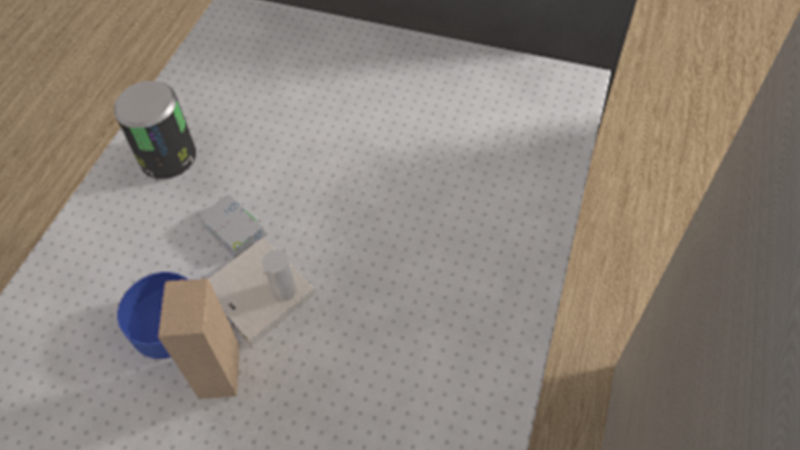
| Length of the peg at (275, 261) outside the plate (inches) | 2.5in |
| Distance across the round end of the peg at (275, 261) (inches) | 1.1in |
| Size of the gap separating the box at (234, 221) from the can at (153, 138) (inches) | 3.1in |
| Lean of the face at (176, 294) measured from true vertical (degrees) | 90° |
